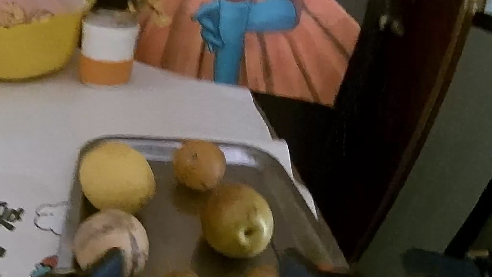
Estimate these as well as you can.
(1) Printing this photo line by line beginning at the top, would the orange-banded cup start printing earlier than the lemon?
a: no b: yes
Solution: b
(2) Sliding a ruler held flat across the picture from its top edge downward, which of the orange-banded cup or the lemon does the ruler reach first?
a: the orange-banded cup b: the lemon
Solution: a
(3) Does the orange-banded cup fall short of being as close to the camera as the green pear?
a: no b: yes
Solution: b
